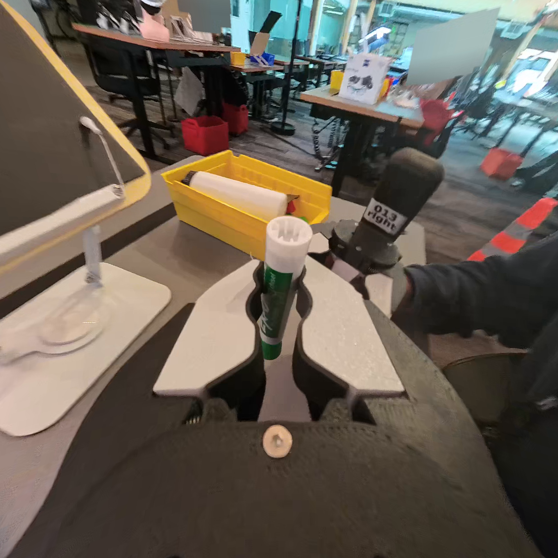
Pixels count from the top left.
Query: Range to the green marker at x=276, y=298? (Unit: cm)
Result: It's about 11.7 cm away.
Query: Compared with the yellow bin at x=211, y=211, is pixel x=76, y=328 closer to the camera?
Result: yes
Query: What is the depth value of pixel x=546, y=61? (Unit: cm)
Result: 406.4 cm or so.
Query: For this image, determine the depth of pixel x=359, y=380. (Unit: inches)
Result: Its depth is about 2.5 in.
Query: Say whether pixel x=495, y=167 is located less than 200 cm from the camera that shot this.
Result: no
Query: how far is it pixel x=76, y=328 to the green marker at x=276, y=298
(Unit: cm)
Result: Around 33.9 cm, point to point.
